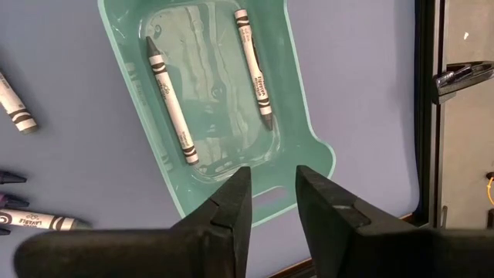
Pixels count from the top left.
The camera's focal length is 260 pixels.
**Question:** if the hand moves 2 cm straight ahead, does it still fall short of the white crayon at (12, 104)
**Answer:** yep

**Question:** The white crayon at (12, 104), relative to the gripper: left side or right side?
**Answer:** left

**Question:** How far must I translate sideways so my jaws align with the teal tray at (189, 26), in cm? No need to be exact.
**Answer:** left by 5

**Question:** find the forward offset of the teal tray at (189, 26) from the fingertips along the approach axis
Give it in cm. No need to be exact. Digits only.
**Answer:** 9

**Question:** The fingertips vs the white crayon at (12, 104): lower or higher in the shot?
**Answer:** lower

